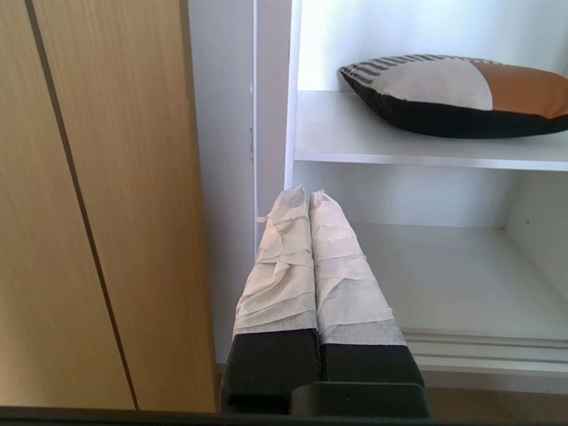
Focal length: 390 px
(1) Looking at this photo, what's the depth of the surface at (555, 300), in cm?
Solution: It's about 102.1 cm away.
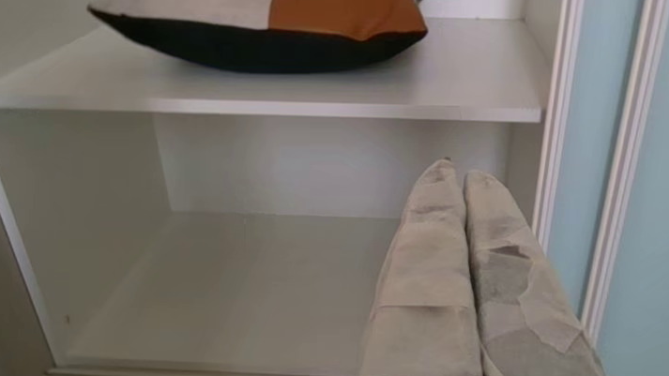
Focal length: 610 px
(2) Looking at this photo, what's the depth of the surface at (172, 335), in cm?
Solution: It's about 102.0 cm away.
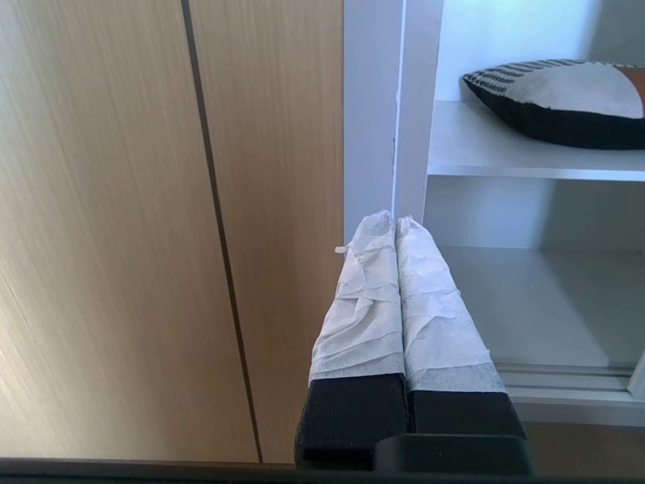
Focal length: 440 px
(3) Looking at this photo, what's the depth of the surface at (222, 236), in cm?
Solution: It's about 68.4 cm away.
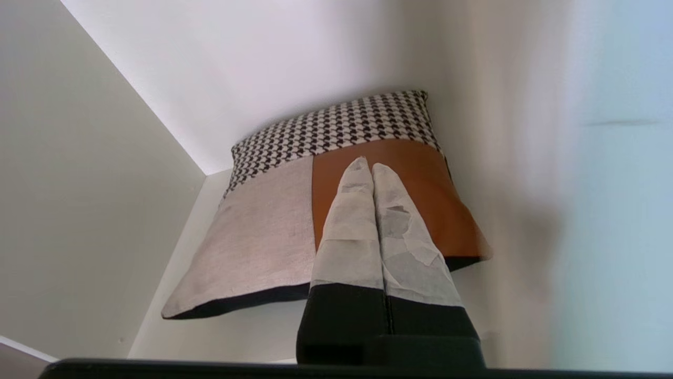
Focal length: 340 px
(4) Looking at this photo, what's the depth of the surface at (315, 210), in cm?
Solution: It's about 42.4 cm away.
